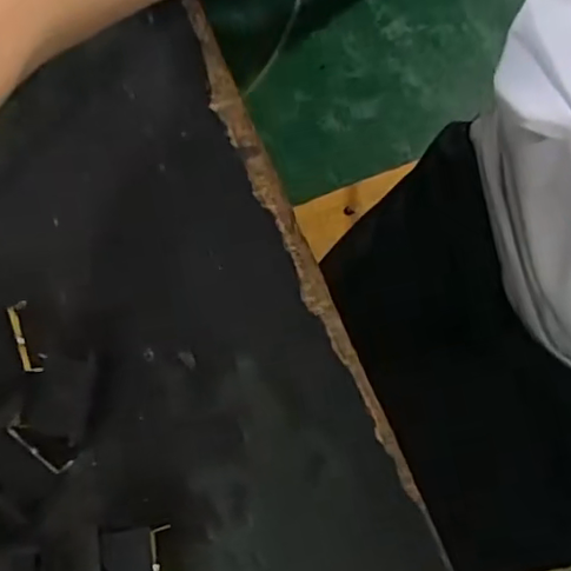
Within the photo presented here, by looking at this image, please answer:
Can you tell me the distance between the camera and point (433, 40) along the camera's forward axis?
3.561 feet

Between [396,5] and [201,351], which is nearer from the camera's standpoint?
[201,351]

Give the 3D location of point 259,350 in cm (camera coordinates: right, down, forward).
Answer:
(-1.1, 2.6, 27.2)

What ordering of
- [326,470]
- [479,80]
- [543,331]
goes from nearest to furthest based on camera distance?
[326,470] < [543,331] < [479,80]

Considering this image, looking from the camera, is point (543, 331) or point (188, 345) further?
point (543, 331)

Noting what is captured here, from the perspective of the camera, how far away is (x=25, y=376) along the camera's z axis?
270 millimetres

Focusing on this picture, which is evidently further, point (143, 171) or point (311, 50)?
point (311, 50)

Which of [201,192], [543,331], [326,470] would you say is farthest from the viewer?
[543,331]

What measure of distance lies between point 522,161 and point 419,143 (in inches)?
26.70

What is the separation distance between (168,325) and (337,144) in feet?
2.751

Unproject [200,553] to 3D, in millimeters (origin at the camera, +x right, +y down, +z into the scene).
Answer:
(-33, 104, 257)

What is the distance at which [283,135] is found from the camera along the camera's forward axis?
1074 mm

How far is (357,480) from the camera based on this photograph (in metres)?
0.260

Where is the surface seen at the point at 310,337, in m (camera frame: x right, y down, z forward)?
(0.010, 0.021, 0.272)

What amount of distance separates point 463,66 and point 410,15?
0.138 metres

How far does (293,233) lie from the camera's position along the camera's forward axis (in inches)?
11.18

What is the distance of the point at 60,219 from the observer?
29.1 centimetres

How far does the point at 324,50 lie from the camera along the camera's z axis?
1125mm

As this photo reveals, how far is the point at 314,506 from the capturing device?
0.852ft

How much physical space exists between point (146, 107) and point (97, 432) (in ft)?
0.466

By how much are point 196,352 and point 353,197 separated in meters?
0.363

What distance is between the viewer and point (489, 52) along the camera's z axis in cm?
107.5

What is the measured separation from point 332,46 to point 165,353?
3.146ft
